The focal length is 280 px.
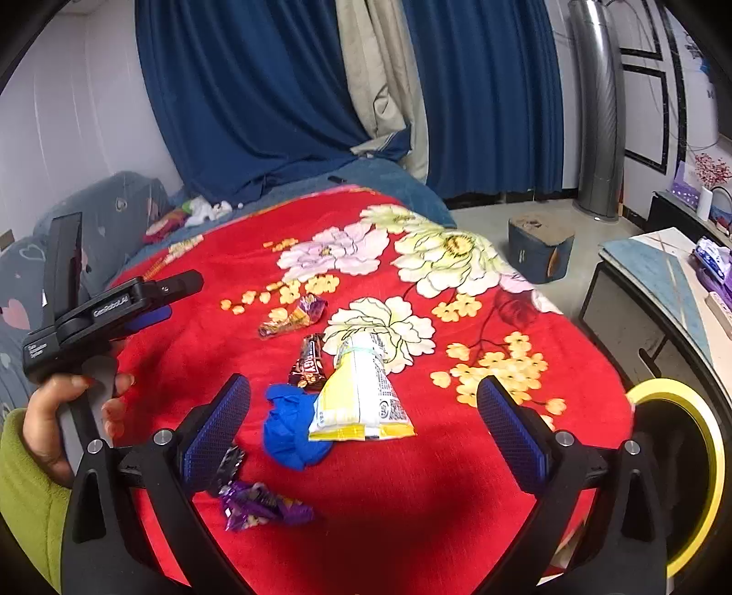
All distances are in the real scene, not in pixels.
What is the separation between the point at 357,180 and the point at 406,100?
66.8cm

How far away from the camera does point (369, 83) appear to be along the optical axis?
1172mm

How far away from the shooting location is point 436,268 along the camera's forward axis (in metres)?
0.33

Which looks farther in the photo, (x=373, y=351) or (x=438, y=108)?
(x=438, y=108)

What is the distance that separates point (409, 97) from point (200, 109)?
1.17 meters

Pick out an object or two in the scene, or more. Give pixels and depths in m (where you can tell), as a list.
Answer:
- yellow-rimmed bin (704, 439)
- red floral blanket (192, 348): 0.280 m

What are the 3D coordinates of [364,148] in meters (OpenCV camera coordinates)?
(0.003, -0.833, 1.380)

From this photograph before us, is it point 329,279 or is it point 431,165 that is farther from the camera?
point 431,165

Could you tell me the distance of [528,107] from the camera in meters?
1.34

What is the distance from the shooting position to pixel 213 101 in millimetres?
1100

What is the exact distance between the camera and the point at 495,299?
0.27 meters

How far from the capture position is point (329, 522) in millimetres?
139

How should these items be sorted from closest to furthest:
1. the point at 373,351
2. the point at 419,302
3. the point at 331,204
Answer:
1. the point at 373,351
2. the point at 419,302
3. the point at 331,204

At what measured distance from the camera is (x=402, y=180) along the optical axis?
99.6 cm

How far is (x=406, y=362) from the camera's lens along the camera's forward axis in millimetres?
243

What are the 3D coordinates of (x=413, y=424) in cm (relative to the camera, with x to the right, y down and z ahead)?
(3.6, 9.2, 19.1)

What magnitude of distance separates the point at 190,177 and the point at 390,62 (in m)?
1.29

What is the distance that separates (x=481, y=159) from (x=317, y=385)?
1876 mm
